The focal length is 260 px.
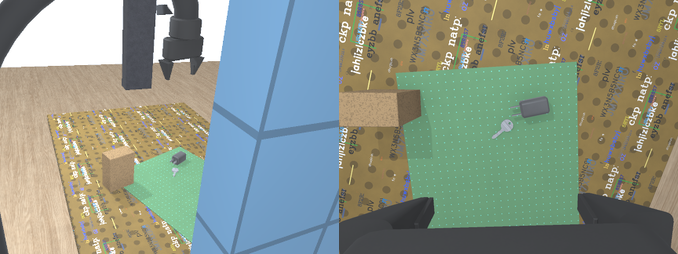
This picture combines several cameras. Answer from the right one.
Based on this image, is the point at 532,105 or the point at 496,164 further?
the point at 496,164

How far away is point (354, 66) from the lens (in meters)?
0.401

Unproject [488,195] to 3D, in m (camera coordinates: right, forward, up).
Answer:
(-0.034, 0.447, -0.116)

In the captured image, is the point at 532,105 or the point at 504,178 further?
the point at 504,178

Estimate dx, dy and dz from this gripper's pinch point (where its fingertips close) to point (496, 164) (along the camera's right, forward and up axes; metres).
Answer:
(-0.018, 0.290, -0.019)

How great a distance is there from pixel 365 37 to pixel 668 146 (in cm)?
51.4

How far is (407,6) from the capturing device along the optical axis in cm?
38.9

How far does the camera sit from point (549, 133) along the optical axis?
1.415 feet

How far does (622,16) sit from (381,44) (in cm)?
36.8

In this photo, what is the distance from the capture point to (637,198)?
46.1 centimetres

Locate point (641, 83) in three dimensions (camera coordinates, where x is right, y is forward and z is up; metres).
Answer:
(0.213, 0.425, 0.071)

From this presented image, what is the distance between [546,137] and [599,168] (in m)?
0.107

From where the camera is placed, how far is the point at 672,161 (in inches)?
55.66

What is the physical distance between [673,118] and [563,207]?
23.4 centimetres

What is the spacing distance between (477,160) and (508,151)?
54 millimetres

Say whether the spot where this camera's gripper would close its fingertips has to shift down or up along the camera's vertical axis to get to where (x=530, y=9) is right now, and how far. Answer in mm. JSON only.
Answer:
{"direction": "up", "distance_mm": 218}

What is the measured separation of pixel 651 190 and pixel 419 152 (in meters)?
0.398

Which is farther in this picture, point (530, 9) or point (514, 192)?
point (514, 192)

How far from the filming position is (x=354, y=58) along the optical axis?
0.399 metres

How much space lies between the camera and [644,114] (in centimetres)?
43.4

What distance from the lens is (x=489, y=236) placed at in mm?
83

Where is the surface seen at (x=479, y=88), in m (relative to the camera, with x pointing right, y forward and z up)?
(-0.045, 0.414, 0.060)

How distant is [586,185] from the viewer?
0.452 meters

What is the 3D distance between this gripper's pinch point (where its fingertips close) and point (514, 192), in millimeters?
309
